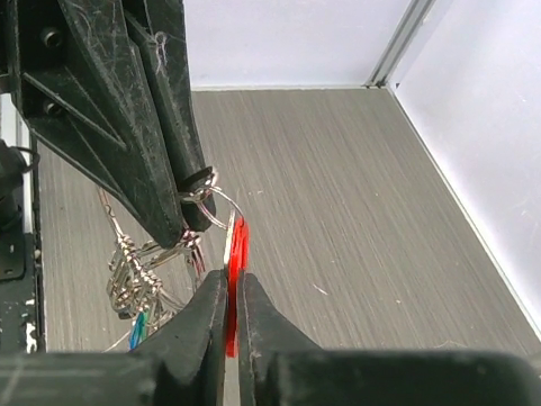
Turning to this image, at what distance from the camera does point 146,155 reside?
0.142 metres

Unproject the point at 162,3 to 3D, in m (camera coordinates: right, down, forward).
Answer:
(-0.034, -0.063, 0.140)

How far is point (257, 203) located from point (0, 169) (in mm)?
369

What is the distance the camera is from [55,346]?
1.643 feet

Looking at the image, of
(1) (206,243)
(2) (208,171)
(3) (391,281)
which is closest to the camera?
(2) (208,171)

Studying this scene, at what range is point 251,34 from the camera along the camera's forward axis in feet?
2.758

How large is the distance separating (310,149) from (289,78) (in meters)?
0.199

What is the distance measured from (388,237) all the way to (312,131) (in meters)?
0.250

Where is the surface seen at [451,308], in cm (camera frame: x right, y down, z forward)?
(27.7, 16.3, 68.9)

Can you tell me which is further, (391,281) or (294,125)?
(294,125)

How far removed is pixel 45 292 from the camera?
0.535 metres

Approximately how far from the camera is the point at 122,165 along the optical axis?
157 mm

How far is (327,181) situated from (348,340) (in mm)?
282

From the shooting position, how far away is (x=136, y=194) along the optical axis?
6.14 inches

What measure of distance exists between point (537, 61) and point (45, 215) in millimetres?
760

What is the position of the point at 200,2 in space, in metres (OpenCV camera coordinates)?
(-0.119, -0.340, 0.760)

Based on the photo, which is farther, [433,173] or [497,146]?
[433,173]

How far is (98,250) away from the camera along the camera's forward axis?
58.9 centimetres

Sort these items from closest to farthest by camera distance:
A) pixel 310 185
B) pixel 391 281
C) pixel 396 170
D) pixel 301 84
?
pixel 391 281 < pixel 310 185 < pixel 396 170 < pixel 301 84

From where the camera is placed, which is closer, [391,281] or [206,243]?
[206,243]

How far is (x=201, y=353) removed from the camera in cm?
7.8

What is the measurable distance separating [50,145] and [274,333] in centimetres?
12.4

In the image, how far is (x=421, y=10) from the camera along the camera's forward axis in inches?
35.06
